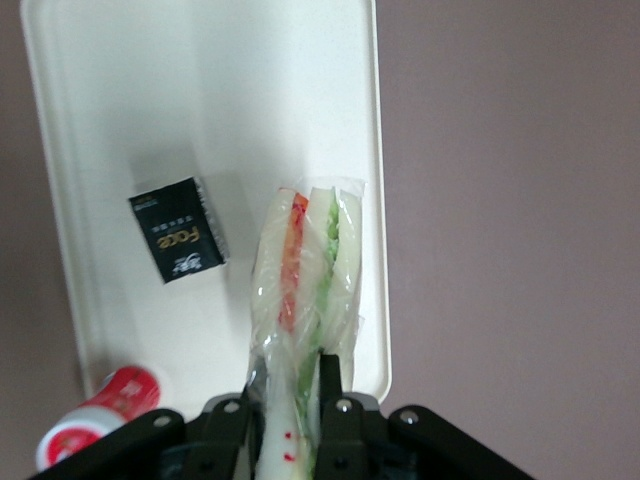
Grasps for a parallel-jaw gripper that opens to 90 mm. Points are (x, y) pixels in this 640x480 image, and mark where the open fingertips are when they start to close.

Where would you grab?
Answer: [[142, 244], [227, 213]]

